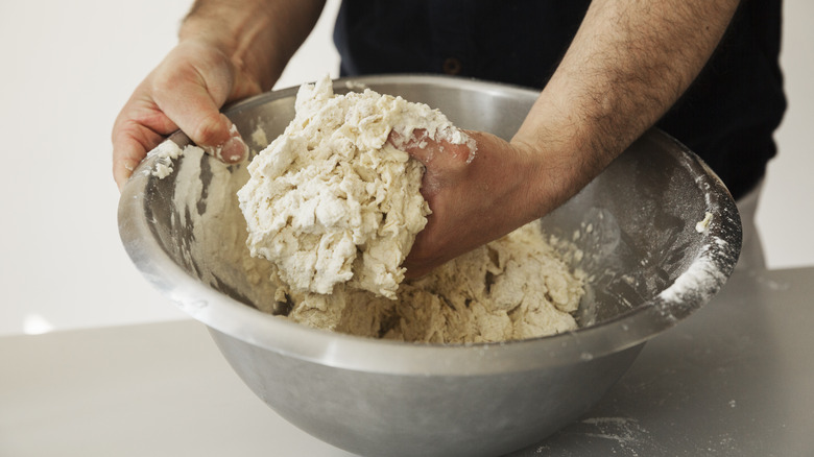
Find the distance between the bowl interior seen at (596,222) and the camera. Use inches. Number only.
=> 29.9
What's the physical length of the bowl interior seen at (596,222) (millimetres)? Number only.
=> 420
